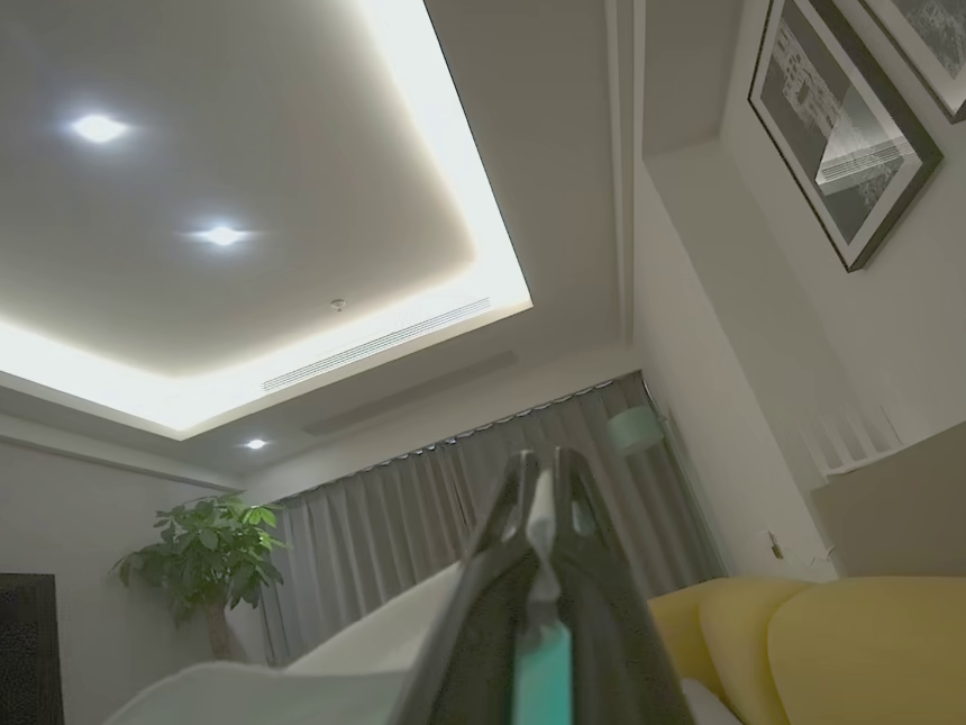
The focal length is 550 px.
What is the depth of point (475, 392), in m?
3.89
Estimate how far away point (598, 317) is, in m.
3.46
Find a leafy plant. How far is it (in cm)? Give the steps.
Position in the image: (207, 560)
Edge pixels: (186, 504), (210, 607)
Apparent span = √((210 − 186)² + (607 − 504)²) = 106 px
Physical span ≈ 58.5 cm
Depth = focal length × physical span ÷ apparent span = 550 × 58.5 ÷ 106 = 303.5 cm
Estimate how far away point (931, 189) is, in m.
1.08
